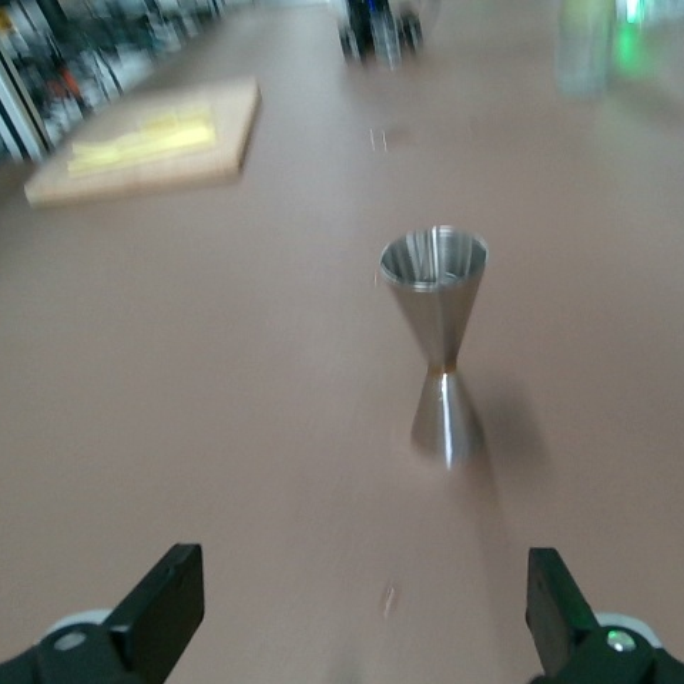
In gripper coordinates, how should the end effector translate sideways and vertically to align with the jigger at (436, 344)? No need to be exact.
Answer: Right 3cm, up 6cm
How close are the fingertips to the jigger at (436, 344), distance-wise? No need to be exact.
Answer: Around 12cm
